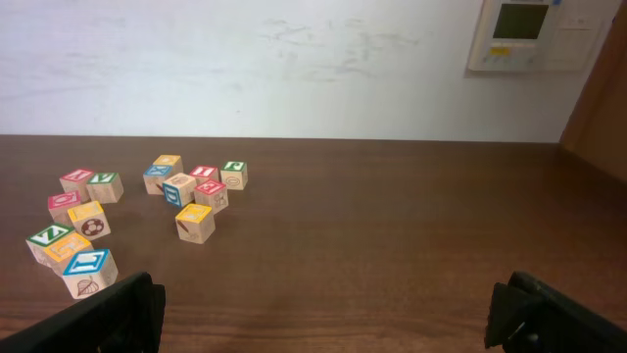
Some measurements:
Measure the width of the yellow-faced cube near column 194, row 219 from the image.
~1.5 inches

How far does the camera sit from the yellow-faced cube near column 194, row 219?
~13.7 inches

